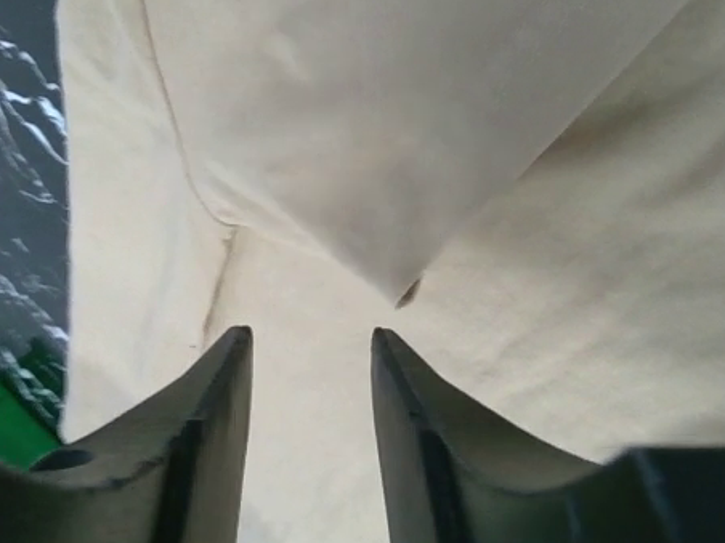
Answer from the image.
Operator: I want the one farther from the camera, the spot at pixel (481, 292) or the spot at pixel (698, 48). Answer in JSON.
Robot: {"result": "spot at pixel (481, 292)"}
Operator: Identify whichever of the spot at pixel (345, 212) and the spot at pixel (579, 96) lies farther from the camera. Answer in JSON.
Robot: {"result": "spot at pixel (345, 212)"}
Operator: Calculate the distance from the spot at pixel (422, 172) to the spot at pixel (345, 212). Give it in cm. Answer in JSON.
Robot: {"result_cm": 3.5}
